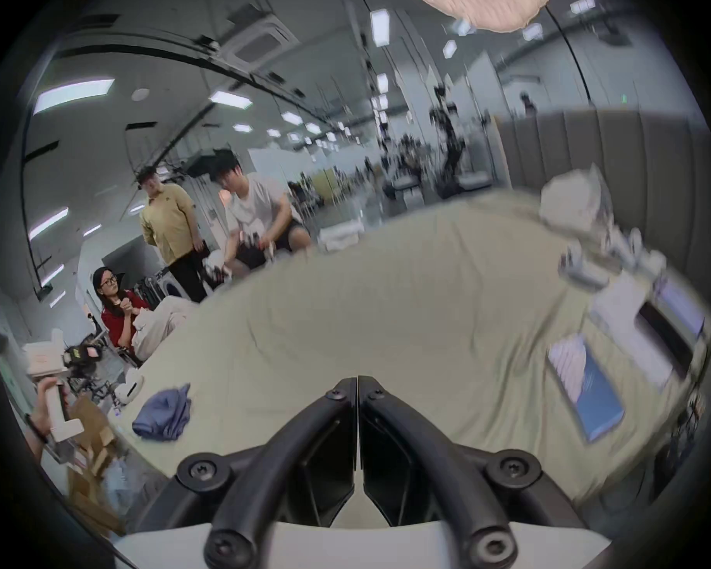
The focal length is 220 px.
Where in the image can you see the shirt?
(162, 413)

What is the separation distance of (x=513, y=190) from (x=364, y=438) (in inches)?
45.48

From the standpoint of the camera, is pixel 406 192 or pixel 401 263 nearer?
pixel 401 263

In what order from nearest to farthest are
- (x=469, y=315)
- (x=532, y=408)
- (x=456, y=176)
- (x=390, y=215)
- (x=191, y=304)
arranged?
(x=532, y=408), (x=469, y=315), (x=191, y=304), (x=456, y=176), (x=390, y=215)

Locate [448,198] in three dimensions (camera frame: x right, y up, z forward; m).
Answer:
(1.099, 1.028, 2.340)

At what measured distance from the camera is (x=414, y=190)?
11.746ft

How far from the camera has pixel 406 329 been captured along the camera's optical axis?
0.399 meters

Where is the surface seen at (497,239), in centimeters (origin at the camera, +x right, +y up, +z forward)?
(40.0, 12.7, 53.0)

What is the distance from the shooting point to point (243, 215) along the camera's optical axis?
1.343 meters

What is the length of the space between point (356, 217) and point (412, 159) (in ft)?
5.120

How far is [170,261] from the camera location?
1.525 m

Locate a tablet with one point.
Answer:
(588, 392)

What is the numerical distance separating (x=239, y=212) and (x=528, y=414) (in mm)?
1670

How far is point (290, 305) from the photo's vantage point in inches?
26.11

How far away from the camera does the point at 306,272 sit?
0.853 metres

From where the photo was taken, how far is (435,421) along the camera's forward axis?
0.233 metres

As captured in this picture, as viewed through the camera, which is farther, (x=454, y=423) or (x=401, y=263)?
(x=401, y=263)

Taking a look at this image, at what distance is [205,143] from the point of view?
503.7 cm

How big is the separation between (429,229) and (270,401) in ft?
2.424
